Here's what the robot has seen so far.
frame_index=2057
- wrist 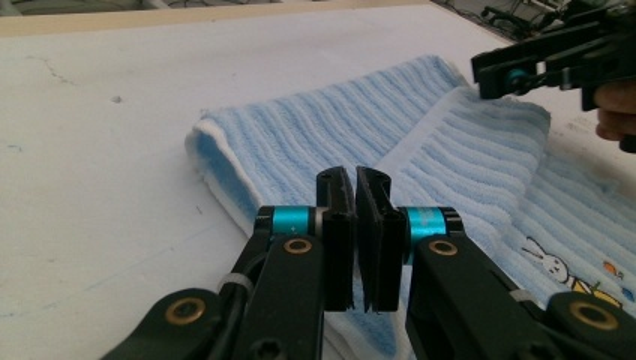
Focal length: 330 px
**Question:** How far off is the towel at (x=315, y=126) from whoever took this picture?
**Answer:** Estimated at 21.8 centimeters.

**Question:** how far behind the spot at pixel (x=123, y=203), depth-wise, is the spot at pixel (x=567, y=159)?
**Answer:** I'd say 13.0 centimeters.

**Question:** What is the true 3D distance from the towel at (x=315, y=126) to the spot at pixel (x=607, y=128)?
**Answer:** I'd say 23.3 centimeters.

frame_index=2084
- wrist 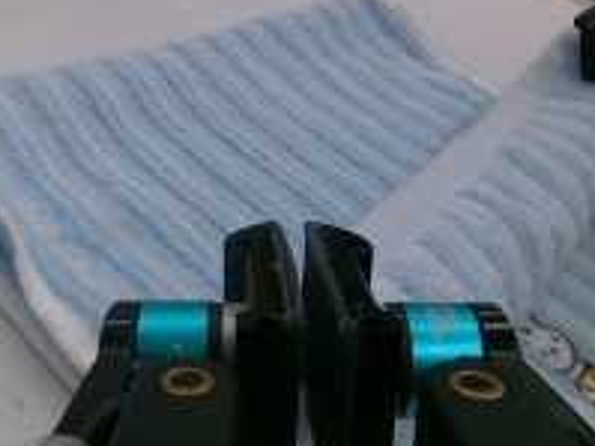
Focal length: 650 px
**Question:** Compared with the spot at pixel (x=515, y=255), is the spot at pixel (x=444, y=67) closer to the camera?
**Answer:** no

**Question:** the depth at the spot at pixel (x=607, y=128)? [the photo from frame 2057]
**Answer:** 25.4 centimeters from the camera.

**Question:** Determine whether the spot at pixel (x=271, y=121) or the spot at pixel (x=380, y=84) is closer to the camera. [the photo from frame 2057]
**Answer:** Closer: the spot at pixel (x=271, y=121)

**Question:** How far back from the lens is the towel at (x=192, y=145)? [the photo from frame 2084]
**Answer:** The towel at (x=192, y=145) sits about 24.7 centimeters away.

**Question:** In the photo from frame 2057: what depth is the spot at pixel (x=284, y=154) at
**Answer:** About 19.4 centimeters from the camera.

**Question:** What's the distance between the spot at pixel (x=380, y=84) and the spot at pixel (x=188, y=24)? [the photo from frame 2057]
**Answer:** It comes to 18.2 centimeters.

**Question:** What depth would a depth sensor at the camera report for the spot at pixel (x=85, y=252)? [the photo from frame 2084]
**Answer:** Estimated at 19.1 centimeters.

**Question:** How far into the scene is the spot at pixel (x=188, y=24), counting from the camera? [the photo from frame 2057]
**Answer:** It's roughly 29.5 centimeters from the lens.

